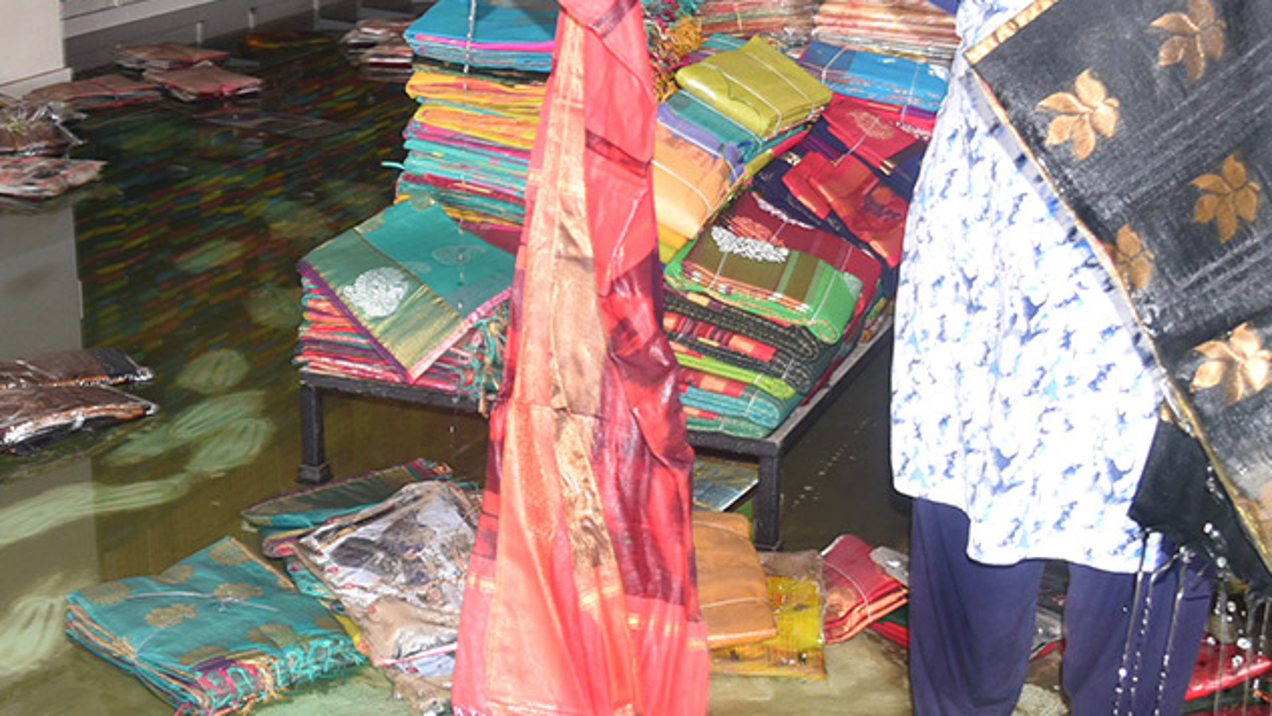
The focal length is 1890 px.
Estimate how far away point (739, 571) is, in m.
3.35
